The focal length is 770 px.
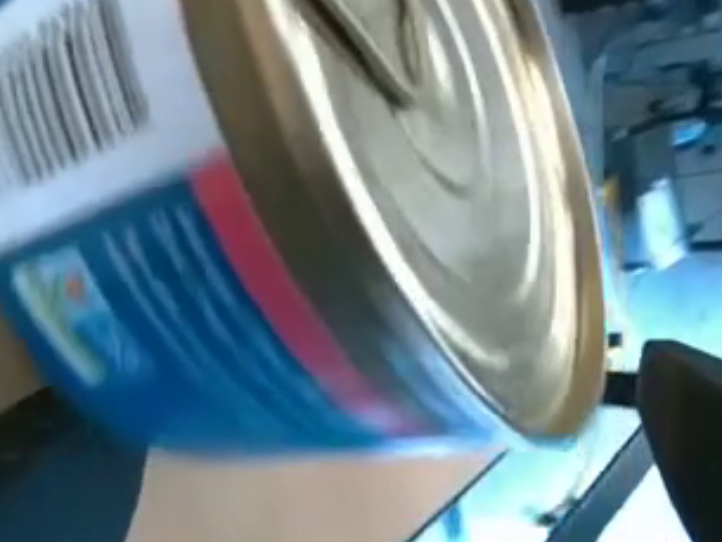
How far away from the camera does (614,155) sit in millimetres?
2520

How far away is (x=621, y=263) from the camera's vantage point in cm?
251.7

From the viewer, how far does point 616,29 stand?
256.7 centimetres

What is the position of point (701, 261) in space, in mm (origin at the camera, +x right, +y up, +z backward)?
(1284, 37, -2971)

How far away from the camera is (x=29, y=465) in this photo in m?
0.069

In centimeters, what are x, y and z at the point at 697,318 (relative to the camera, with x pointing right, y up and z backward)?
(124.2, -17.4, -291.7)

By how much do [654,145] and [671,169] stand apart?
13.3 centimetres

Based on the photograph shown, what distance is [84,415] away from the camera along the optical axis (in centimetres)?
8.4

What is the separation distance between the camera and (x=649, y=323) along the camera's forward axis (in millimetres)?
2613

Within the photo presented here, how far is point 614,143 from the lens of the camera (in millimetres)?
2515

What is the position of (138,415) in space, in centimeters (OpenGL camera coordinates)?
(-2.6, -1.7, -8.9)

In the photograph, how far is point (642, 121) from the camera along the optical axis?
102.45 inches

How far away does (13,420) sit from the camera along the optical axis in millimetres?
77
